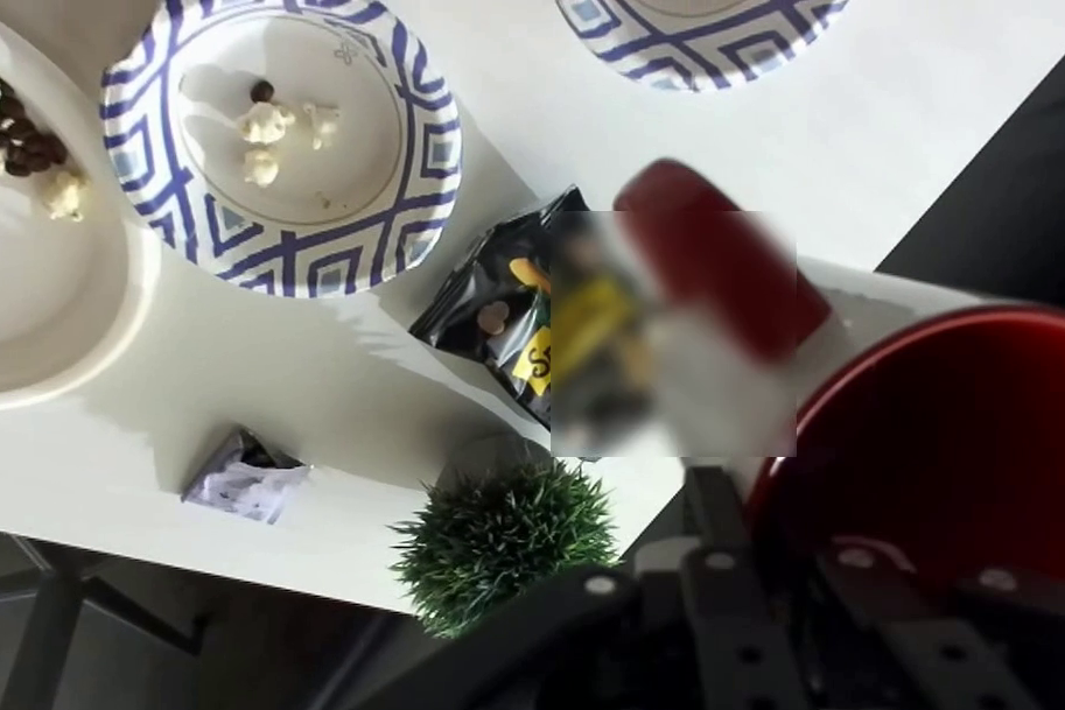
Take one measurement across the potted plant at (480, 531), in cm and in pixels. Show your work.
Real size ~ 12.7 cm
Endpoints: (396, 571), (592, 479)
Size in the image = sqrt((592 - 396)**2 + (571 - 479)**2) = 217 px
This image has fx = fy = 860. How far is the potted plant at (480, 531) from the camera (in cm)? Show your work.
Distance = focal length * real size / size in the image = 860 * 12.7 / 217 = 50.3 cm
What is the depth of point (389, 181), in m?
0.425
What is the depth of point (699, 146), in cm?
45.5
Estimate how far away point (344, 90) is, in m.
0.395
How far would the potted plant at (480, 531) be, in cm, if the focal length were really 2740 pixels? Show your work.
Distance = focal length * real size / size in the image = 2740 * 12.7 / 217 = 160.4 cm
